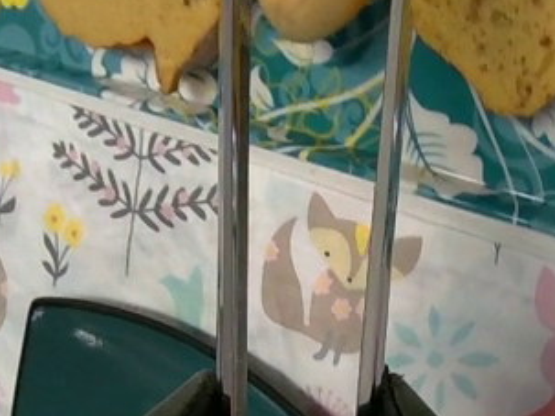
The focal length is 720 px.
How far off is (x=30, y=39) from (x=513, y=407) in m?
0.28

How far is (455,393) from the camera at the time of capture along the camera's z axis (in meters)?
0.26

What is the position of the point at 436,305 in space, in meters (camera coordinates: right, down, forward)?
(0.059, 0.036, 0.259)

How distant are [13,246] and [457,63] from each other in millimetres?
255

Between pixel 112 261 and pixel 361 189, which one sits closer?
pixel 361 189

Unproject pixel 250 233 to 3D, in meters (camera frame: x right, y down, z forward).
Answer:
(-0.011, 0.011, 0.301)

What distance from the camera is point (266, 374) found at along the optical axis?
0.30 meters

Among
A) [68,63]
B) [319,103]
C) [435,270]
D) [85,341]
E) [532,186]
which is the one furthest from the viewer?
[68,63]

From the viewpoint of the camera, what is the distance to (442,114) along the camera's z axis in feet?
0.83

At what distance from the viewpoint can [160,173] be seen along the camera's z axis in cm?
32.5

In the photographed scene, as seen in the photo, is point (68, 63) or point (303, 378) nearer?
point (303, 378)

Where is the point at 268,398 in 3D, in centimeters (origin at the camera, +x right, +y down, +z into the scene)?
(-0.4, 7.5, 27.5)

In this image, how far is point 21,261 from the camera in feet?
1.24

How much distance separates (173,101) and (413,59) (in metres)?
0.10

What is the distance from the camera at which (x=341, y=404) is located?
28.1cm

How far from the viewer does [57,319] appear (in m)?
0.33

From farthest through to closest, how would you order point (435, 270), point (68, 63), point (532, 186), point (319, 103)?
point (68, 63), point (319, 103), point (435, 270), point (532, 186)

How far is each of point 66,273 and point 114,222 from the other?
0.141 feet

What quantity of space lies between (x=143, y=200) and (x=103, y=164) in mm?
29

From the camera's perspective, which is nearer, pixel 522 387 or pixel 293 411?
pixel 522 387

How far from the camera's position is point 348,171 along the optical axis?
0.900 ft

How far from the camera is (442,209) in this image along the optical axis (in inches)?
10.11

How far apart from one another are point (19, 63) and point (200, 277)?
134 mm
